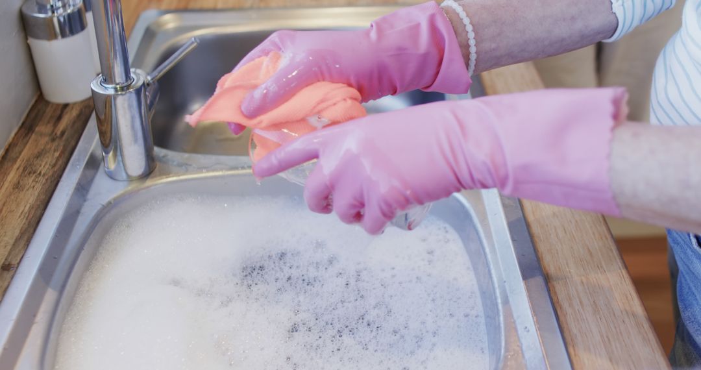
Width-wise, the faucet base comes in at 50 millimeters.
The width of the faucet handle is 9 millimeters.
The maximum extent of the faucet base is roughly 104 millimeters.
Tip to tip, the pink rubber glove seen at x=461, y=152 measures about 274 millimeters.
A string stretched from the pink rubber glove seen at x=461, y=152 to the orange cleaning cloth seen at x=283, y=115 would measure 158 millimeters.
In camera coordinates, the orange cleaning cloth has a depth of 830 millimeters.
